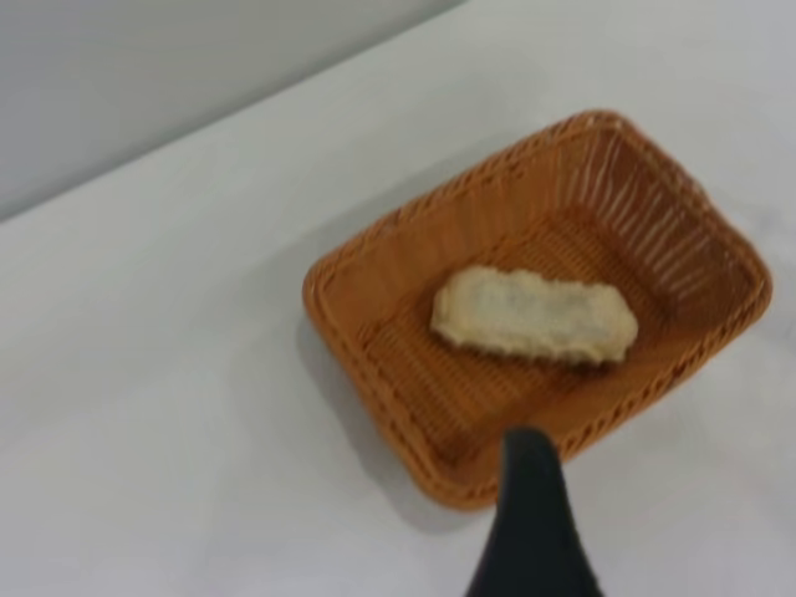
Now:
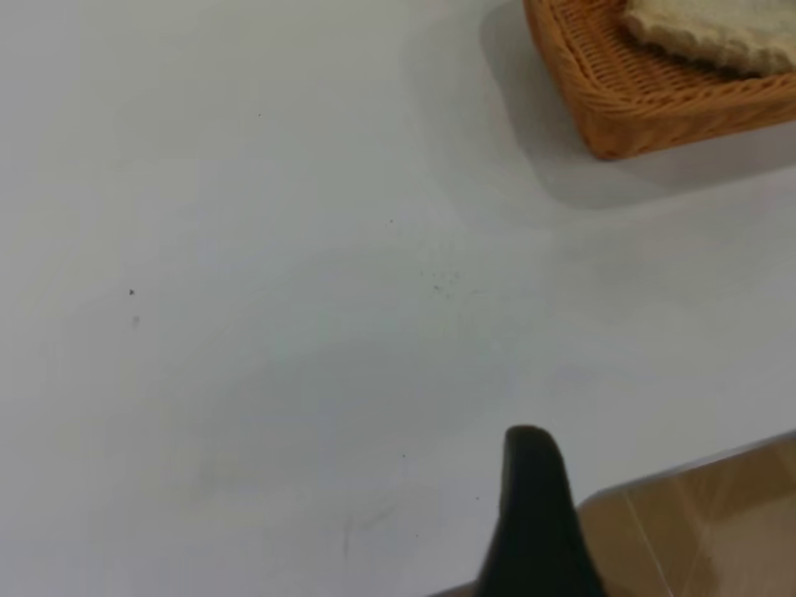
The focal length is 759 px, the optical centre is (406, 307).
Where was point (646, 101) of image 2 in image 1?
[485, 488]
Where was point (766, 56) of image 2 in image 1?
[569, 353]
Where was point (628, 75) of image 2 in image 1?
[451, 380]
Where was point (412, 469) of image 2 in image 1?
out of view
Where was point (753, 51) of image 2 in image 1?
[557, 352]
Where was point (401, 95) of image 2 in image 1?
[236, 443]
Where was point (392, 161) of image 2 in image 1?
[245, 530]
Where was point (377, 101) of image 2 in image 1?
[214, 458]
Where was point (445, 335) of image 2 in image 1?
out of view
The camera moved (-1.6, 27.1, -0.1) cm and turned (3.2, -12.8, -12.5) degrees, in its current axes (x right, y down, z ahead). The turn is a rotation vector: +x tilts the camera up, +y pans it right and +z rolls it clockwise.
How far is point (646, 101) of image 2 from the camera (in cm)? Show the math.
Same point in image 1: (485, 488)
Lens distortion: small
With the camera's turn undone = (485, 488) rotated by (-3.2, 12.8, 12.5) degrees = (615, 575)
Parallax in y = 575 - 101 = 474 px
Pixels from centre = 575 - 307 = 268 px
Depth = (focal length * move down - pixels from centre * move ahead) / parallax = (759 * 27.1 - 268 * (-0.1)) / 474 = (20568.9 - (-26.8)) / 474 = 20595.7 / 474 = 43.5 cm
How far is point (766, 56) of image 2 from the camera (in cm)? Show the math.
Same point in image 1: (569, 353)
Lens distortion: small
With the camera's turn undone = (569, 353) rotated by (-3.2, 12.8, 12.5) degrees = (739, 457)
Parallax in y = 457 - 56 = 401 px
Pixels from centre = 457 - 307 = 150 px
Depth = (focal length * move down - pixels from centre * move ahead) / parallax = (759 * 27.1 - 150 * (-0.1)) / 401 = (20568.9 - (-15)) / 401 = 20583.9 / 401 = 51.3 cm
